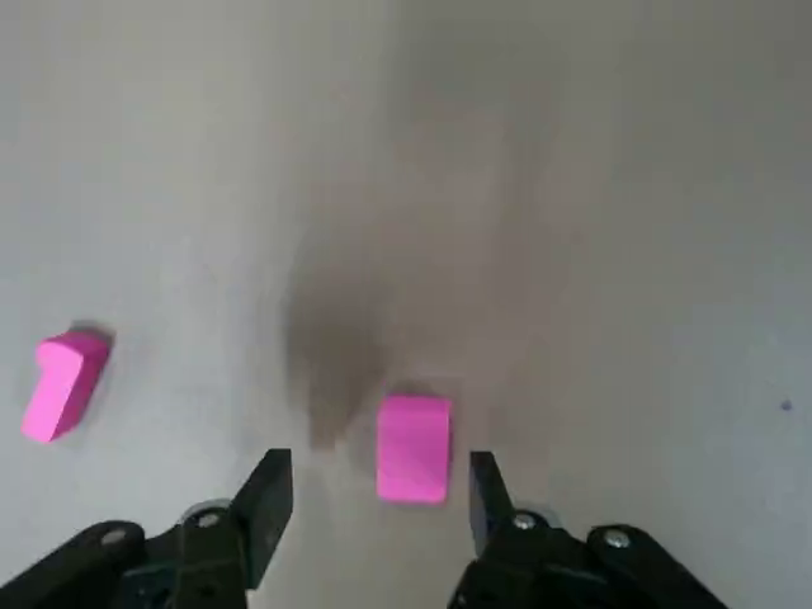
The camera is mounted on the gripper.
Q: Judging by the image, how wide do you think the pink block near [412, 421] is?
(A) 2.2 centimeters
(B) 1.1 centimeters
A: A
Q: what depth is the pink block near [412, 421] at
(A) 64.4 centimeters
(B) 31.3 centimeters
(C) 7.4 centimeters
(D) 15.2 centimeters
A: D
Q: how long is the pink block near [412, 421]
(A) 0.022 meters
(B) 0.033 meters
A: B
